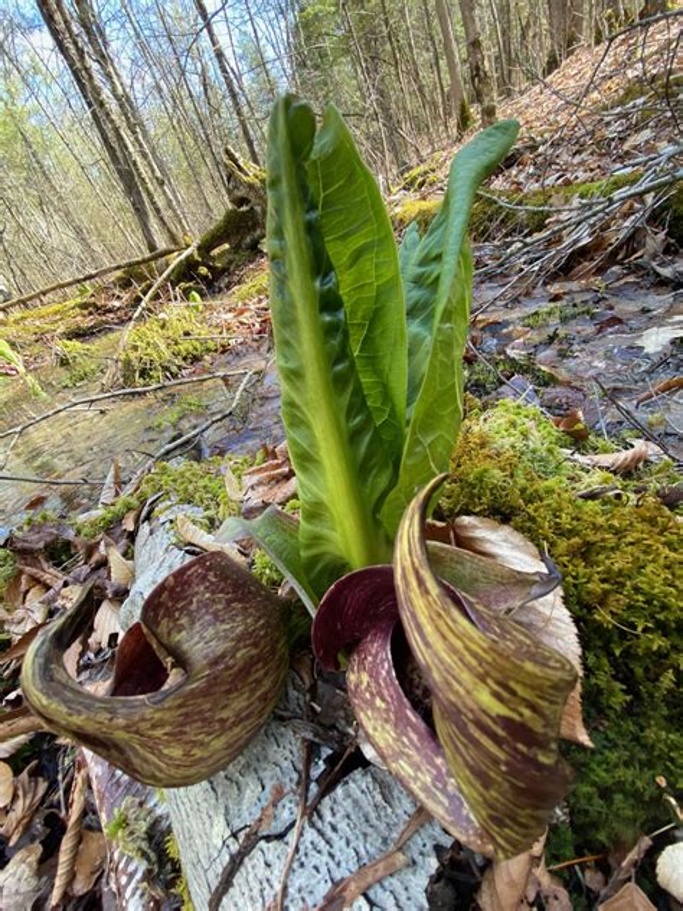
Q: The green skunk cabbage leaf at 319,369 — real length? (in centimeters)
A: Somewhere around 19.8 centimetres.
Q: What depth would a depth sensor at the camera report for the green skunk cabbage leaf at 319,369? (in centimeters)
A: Maybe 26.2 centimetres.
